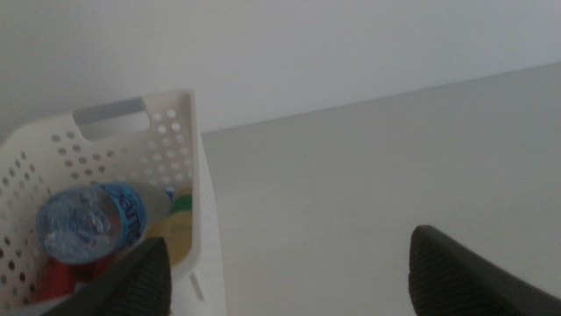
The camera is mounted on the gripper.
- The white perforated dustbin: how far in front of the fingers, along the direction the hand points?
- Roughly 298 mm.
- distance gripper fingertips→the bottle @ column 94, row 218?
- That's about 289 mm.
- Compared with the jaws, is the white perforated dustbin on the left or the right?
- Pretty sure it's left.
